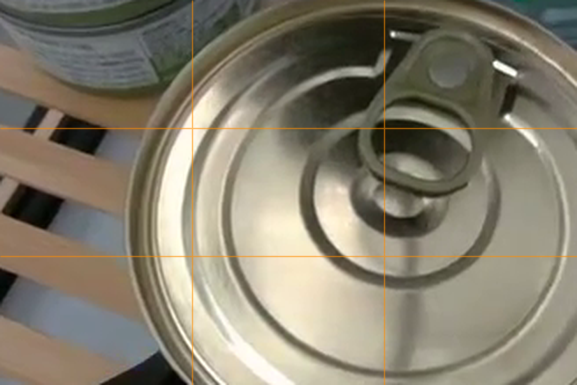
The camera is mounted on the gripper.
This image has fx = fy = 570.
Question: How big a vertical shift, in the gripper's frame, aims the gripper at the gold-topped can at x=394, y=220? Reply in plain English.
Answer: To bring the jaws onto the gold-topped can at x=394, y=220 vertically in the wrist view, the gripper should travel 30 millimeters up.

